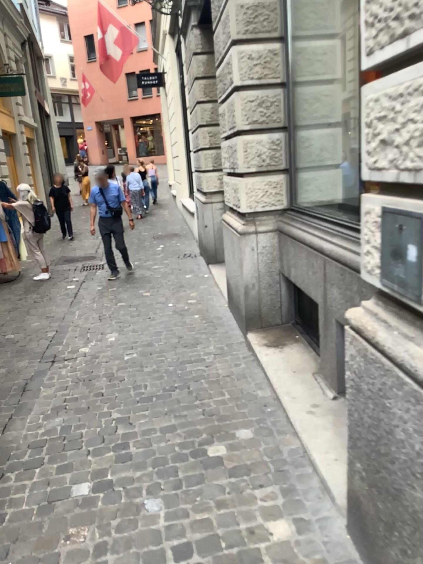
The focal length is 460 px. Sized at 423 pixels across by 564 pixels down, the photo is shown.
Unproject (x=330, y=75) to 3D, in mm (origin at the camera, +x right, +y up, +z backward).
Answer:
(941, 1576, -3623)

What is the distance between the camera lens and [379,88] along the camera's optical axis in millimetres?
1255

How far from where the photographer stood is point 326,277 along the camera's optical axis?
9.13ft

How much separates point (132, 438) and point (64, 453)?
0.37 metres

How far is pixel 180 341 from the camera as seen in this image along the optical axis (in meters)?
4.05

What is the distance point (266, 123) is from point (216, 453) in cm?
243

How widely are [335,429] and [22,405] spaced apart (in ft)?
6.76

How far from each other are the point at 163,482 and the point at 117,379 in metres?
1.30

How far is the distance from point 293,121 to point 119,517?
298 cm

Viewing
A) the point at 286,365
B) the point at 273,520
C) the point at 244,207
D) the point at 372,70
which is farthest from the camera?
the point at 244,207

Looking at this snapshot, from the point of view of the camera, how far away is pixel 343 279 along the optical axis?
250 centimetres

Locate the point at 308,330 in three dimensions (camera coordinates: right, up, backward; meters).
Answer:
(0.76, -0.42, -3.57)

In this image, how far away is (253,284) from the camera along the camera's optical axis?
12.5 feet

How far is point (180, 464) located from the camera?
2.32 meters

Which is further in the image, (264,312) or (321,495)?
(264,312)

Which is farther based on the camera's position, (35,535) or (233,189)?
(233,189)

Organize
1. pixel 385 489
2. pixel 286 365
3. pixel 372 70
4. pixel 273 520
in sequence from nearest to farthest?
1. pixel 372 70
2. pixel 385 489
3. pixel 273 520
4. pixel 286 365

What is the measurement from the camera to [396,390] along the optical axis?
1268 mm

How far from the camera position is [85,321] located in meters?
4.84

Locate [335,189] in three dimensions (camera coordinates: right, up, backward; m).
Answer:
(1.04, 0.72, -3.85)

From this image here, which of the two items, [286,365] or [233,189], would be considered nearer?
[286,365]

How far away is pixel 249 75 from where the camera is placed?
354cm

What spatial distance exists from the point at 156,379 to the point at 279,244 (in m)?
1.44
